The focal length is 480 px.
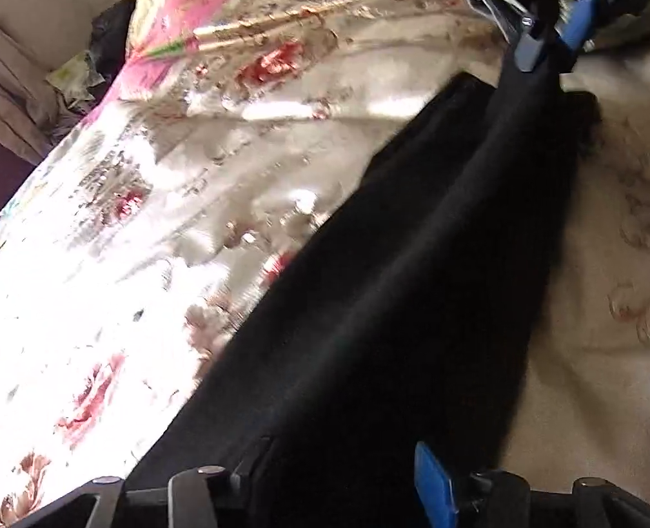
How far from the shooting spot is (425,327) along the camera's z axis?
169 millimetres

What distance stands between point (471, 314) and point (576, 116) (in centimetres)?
18.2

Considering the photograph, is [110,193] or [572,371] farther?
[110,193]

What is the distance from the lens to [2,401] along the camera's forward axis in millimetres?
394

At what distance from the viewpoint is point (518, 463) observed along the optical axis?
0.16m

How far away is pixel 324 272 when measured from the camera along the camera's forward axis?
0.651ft

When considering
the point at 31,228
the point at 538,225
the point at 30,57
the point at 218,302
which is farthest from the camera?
the point at 30,57

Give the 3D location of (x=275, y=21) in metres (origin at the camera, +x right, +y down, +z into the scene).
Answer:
(-0.077, -0.372, 0.662)

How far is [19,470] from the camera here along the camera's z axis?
1.029 feet

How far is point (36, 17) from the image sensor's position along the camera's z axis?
169.9 cm

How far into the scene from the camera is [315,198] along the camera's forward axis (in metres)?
0.35

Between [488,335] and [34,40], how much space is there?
2333 mm

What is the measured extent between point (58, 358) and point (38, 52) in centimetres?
202.4

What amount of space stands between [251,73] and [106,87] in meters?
1.12

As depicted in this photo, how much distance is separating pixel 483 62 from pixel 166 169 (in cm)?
37.7

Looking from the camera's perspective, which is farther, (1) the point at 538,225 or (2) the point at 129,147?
(2) the point at 129,147

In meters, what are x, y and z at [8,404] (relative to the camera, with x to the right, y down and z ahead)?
(-0.316, 0.125, 0.383)

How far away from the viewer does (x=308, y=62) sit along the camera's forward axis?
576 mm

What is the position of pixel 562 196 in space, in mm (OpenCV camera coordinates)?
(129, -40, 239)

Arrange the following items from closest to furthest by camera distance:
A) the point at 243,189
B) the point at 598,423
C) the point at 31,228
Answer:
the point at 598,423 → the point at 243,189 → the point at 31,228

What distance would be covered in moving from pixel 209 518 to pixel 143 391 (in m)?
0.25

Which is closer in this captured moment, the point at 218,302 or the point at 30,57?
the point at 218,302

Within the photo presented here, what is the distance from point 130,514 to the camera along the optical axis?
3.19 inches
